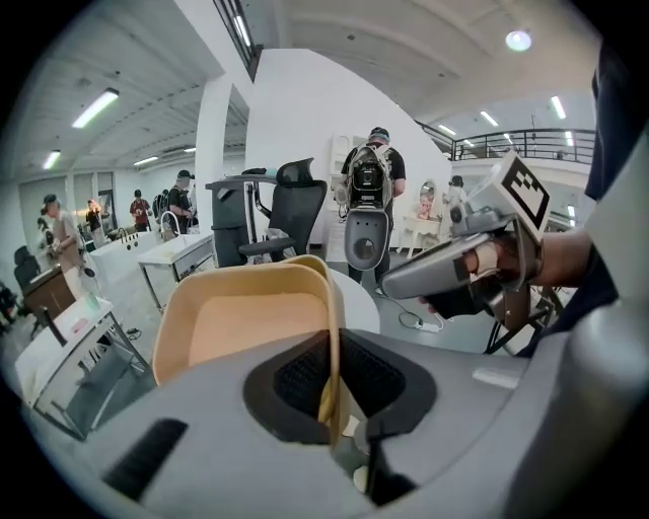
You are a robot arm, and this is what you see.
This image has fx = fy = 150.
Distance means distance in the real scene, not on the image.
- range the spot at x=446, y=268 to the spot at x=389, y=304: 157 cm
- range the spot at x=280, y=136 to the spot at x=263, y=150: 35 cm
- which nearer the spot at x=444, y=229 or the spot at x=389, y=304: the spot at x=389, y=304
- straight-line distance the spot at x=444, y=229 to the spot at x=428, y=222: 36 cm
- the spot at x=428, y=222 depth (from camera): 253 cm
